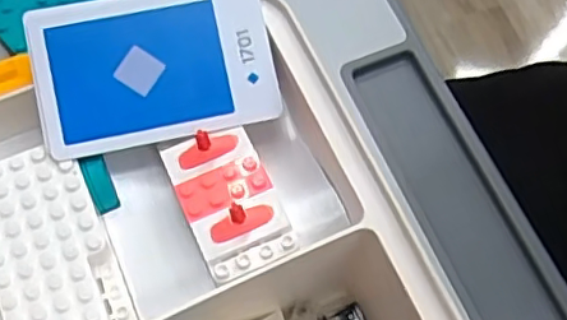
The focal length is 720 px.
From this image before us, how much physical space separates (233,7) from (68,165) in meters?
0.08

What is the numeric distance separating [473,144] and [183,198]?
175mm

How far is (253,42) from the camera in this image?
0.878ft

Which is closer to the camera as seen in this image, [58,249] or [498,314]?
[58,249]

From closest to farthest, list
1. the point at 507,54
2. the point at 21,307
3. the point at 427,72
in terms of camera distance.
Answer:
the point at 21,307
the point at 427,72
the point at 507,54

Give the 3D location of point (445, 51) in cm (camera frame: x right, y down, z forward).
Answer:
(25.9, -17.4, 115.5)

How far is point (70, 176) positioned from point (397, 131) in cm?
16.9

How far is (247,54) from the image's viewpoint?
26.7cm

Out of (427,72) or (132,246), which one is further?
(427,72)

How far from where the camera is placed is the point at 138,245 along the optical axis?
0.26 m

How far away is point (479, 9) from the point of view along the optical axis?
1146mm

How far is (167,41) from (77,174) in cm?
5.9

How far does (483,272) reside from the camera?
0.34 meters

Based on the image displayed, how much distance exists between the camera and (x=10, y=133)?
27.4 centimetres

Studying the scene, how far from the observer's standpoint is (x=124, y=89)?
26.1 cm

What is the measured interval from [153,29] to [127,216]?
0.229 ft

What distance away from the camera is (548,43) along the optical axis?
1.15m

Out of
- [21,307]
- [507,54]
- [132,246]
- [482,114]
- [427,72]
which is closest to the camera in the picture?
[21,307]

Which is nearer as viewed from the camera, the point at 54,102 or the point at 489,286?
the point at 54,102

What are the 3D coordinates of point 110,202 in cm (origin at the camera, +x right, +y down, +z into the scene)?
(-6.4, 1.6, 26.4)

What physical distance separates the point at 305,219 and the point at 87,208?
0.284 feet

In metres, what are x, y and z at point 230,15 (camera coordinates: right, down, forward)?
(-0.020, -0.054, 0.268)

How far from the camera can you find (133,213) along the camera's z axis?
0.867 ft
